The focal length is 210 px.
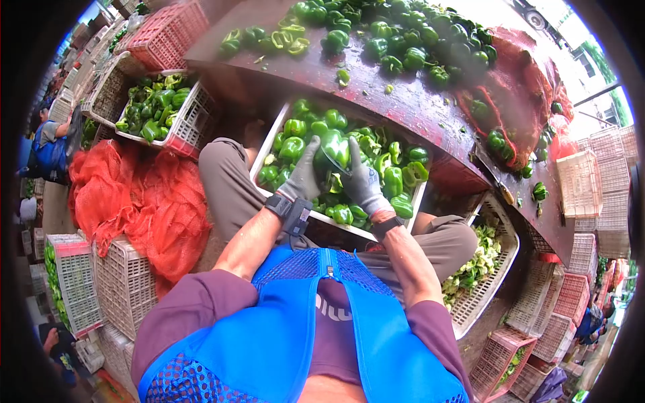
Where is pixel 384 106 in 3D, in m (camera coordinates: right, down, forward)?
(0.162, -0.322, 0.541)

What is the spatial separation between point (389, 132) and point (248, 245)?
517mm

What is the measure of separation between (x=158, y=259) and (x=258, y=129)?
0.725 metres

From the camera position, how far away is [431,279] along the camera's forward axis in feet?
1.113

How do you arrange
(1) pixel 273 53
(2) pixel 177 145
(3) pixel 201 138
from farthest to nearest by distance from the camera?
(3) pixel 201 138
(2) pixel 177 145
(1) pixel 273 53

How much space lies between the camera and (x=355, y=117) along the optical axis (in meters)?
0.605

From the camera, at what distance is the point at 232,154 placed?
473 mm

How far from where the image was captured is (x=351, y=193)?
0.446 metres

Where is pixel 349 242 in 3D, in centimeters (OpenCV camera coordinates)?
(8.3, 12.1, 89.3)

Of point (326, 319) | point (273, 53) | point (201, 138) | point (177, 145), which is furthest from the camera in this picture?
point (201, 138)

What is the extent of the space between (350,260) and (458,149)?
518mm

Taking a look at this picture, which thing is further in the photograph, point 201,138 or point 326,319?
point 201,138

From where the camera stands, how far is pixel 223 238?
0.448 metres

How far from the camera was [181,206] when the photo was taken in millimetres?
759

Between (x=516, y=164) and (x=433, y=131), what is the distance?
1.277 feet

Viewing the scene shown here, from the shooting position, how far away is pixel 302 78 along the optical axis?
0.531 m

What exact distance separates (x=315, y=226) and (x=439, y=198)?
1.917 ft

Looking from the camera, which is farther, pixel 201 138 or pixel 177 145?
pixel 201 138

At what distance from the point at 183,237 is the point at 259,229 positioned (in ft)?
2.090

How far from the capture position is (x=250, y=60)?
0.521m

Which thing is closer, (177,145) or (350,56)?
(350,56)

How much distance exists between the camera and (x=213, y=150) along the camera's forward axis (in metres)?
0.431

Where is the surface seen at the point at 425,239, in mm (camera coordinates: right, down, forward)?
(262, 68, 526)
